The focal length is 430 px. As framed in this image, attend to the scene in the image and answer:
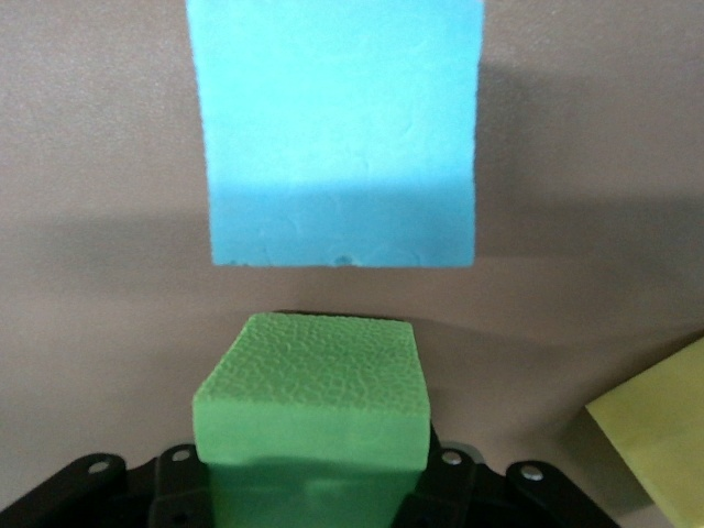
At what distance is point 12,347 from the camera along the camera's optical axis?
176 mm

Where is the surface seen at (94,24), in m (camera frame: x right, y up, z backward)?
(-0.087, 0.081, -0.141)

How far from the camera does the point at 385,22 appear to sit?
8.2cm

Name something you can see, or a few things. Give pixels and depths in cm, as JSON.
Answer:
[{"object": "green block", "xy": [310, 407], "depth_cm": 10.2}, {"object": "yellow block", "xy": [660, 429], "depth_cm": 13.6}, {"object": "light blue block", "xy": [341, 132], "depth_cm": 8.8}]

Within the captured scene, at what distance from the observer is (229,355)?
0.407 feet

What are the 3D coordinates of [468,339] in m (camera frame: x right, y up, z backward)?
(0.043, -0.027, -0.161)

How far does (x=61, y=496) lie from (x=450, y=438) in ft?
0.433

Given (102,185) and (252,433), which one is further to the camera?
(102,185)

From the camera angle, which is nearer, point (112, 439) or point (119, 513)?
point (119, 513)

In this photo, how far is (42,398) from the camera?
0.181 metres

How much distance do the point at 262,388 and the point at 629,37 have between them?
0.497ft

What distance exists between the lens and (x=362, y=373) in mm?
118

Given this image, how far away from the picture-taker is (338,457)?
10.4 cm

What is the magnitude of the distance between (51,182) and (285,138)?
0.118m

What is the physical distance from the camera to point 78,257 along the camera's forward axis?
0.535 feet

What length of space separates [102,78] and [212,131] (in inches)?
3.44

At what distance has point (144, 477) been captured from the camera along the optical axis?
11.1 cm

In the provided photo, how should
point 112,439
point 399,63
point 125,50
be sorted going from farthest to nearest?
point 112,439, point 125,50, point 399,63
